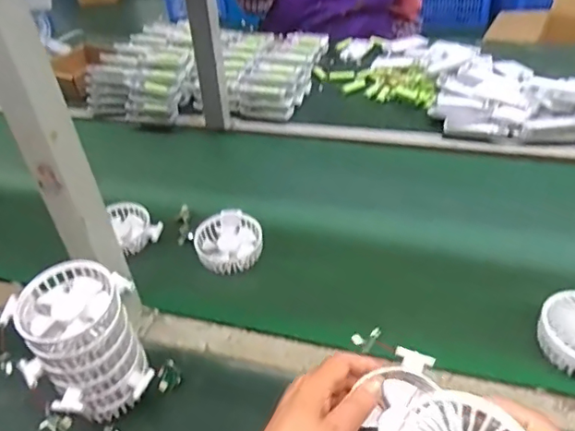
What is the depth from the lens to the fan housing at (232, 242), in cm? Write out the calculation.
Edges: (193, 242), (263, 242)
Actual size across the line of sight ~ 9.7 cm
Size in pixels = 263 - 193 = 70 px
Focal length ~ 530 px
Distance = focal length * actual size / size in pixels = 530 * 9.7 / 70 = 73.4 cm
